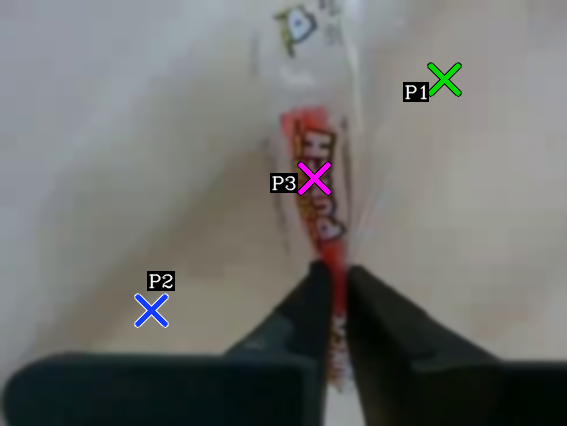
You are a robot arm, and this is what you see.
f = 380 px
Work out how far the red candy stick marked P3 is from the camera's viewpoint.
About 4.1 inches.
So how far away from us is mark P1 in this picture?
About 5.6 inches.
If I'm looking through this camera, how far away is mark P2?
About 5.3 inches.
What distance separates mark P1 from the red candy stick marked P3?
About 3.0 inches.
